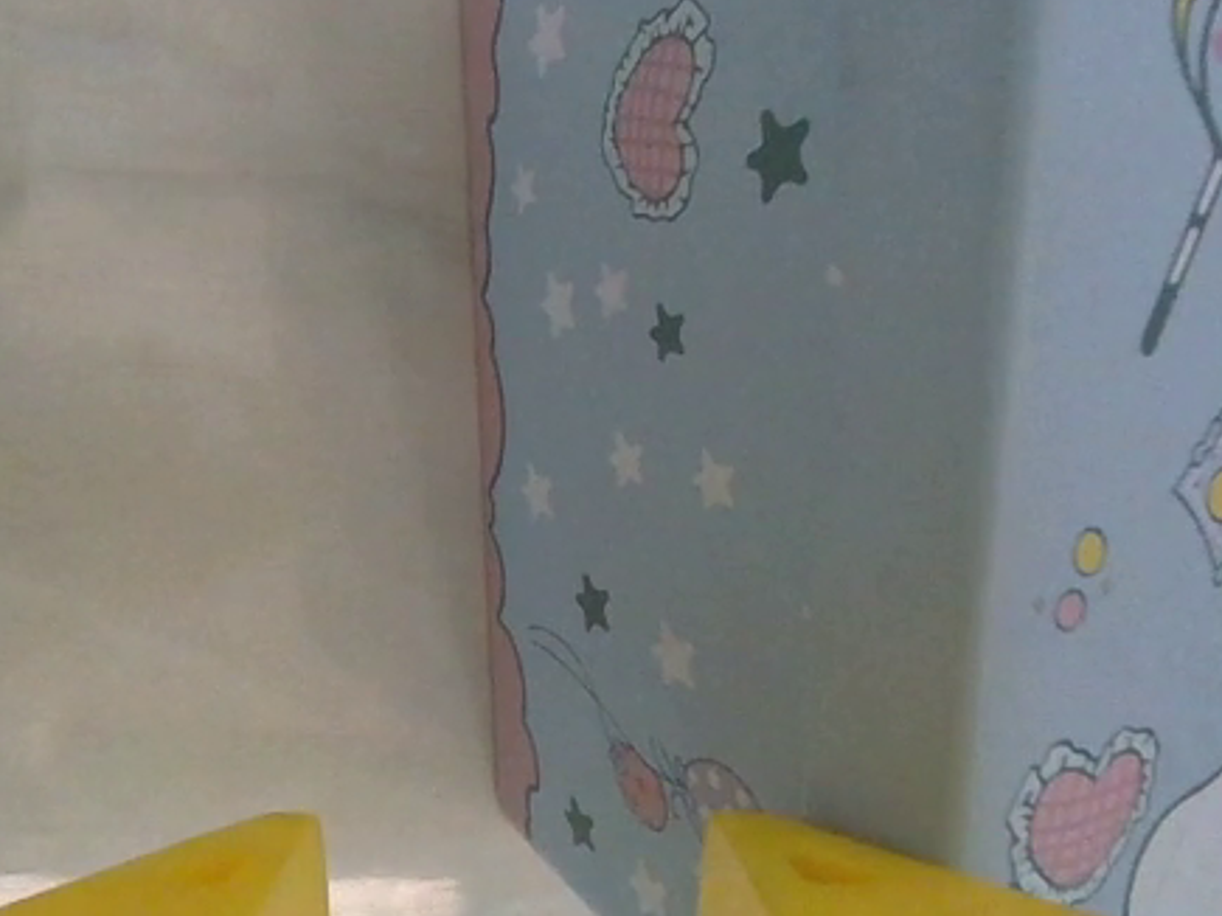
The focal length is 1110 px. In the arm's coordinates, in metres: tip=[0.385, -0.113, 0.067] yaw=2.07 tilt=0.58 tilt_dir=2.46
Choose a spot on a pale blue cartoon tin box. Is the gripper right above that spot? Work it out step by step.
Pale blue cartoon tin box: pixel (950, 133)
Where the gripper would land: (305, 667)
Error right in the picture ~ 0.017 m
Error up in the picture ~ 0.059 m
Picture right, in the arm's axes = (cos(yaw), sin(yaw)) = (cos(2.07), sin(2.07)) = (-0.479, 0.878)
Picture up, in the arm's axes = (-sin(yaw), cos(yaw)) = (-0.878, -0.479)
Move = error right * picture right + error up * picture up = 0.017 * (-0.479, 0.878) + 0.059 * (-0.878, -0.479) = (-0.060, -0.013) m
Goal = tip + move = (0.385, -0.113) + (-0.060, -0.013) = (0.325, -0.126) m
Distance to move = sqrt((-0.060)**2 + (-0.013)**2) = 0.061 m
Lined up (within 0.02 m)? 0.061 >= 0.02, so no
